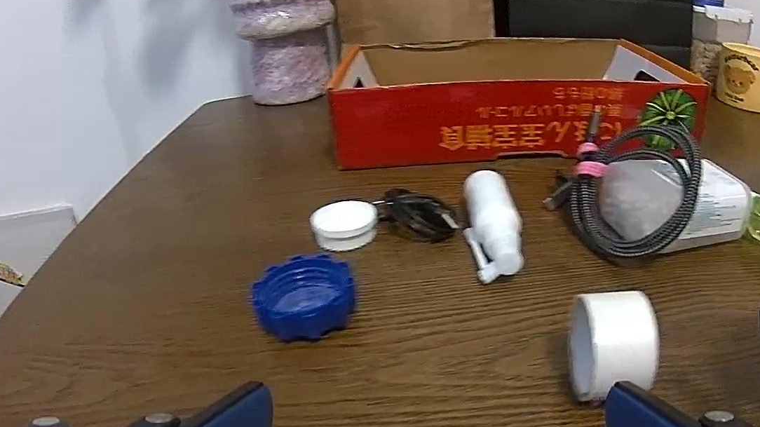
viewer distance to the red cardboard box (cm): 40.6
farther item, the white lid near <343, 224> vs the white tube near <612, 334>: white lid
